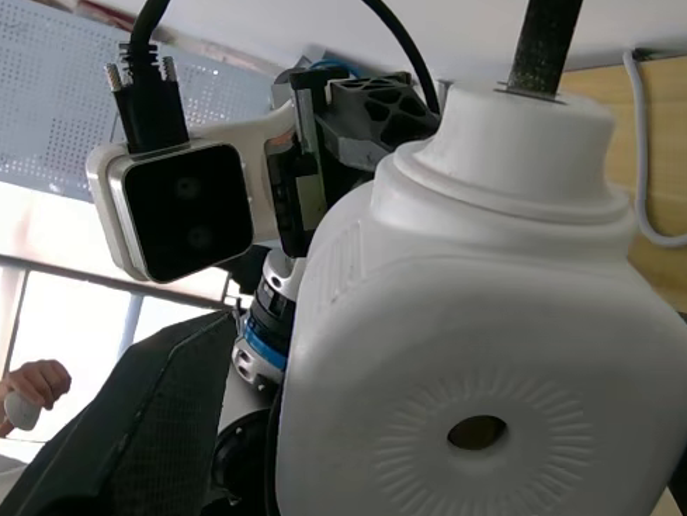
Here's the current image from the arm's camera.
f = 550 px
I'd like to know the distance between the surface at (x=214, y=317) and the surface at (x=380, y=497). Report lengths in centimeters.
4.0 cm.
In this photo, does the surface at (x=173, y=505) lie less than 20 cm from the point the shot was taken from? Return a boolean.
True
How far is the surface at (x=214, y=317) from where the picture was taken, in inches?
3.8 in.
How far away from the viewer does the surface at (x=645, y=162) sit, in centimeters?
39.2 cm.
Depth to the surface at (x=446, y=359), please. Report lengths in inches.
2.7 in.
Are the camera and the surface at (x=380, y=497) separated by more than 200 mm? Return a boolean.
False
